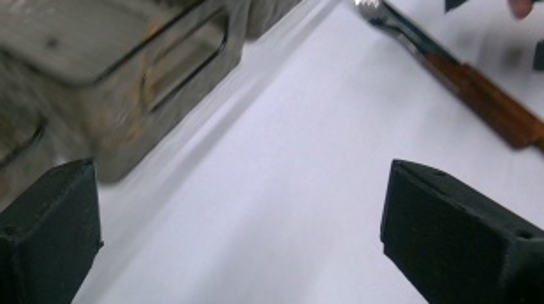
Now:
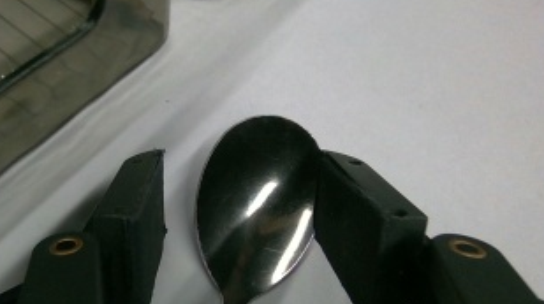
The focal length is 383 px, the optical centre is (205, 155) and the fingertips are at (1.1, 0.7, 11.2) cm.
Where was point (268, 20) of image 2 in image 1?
[158, 199]
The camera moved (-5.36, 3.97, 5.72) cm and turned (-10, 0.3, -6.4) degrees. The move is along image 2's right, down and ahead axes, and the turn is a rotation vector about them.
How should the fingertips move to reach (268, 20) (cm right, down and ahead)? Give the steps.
In image 1: (158, 199)
Lens distortion: small
With the camera's turn undone = (158, 199) rotated by (10, -0.3, 6.4) degrees = (155, 126)
Disparity in x = 155 - 268 = -113 px
Pixels from centre = 155 - 205 = -50 px
Depth = (focal length * move right - pixels from centre * move ahead) / disparity = (383 * (-5.36) - (-50) * 5.72) / (-113) = (-2052.88 - (-286)) / (-113) = -1766.88 / (-113) = 15.6 cm
Right of the camera = (x - centre x) * depth / focal length = (268 - 205) * 15.6 / 383 = 2.6 cm
Down from the camera = (y - centre y) * depth / focal length = (20 - 155) * 15.6 / 383 = -5.5 cm
From the fingertips = (right, down, depth) - fingertips = (2.6, -5.5, 15.6) - (1.1, 0.7, 11.2) = (1.5, -6.2, 4.4) cm
Between the fingers? no
